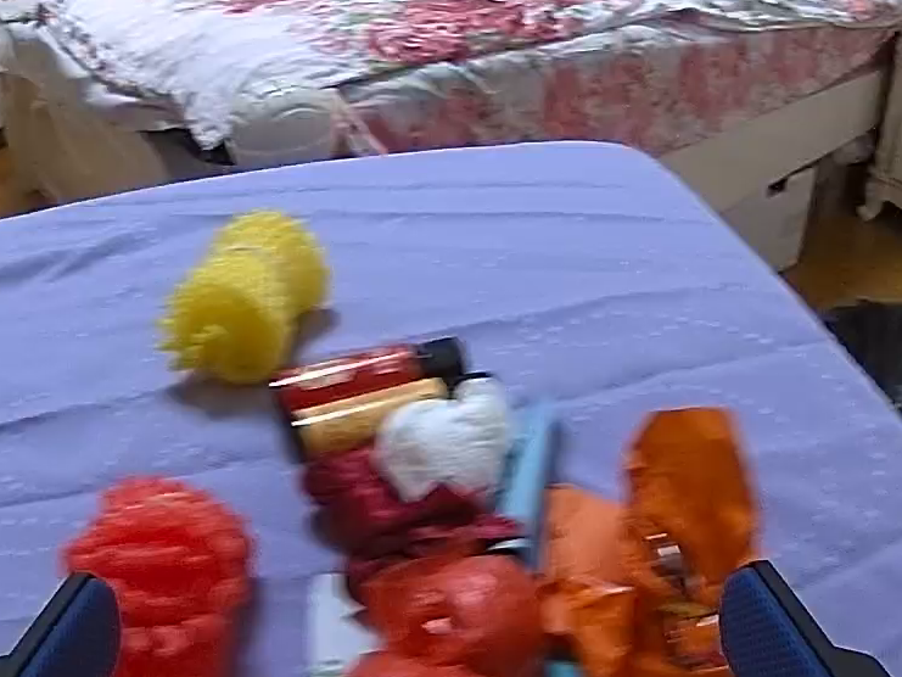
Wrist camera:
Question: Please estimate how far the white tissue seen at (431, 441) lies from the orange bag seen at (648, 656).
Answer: Close to 8.4 centimeters.

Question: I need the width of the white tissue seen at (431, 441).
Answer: About 2.9 centimeters across.

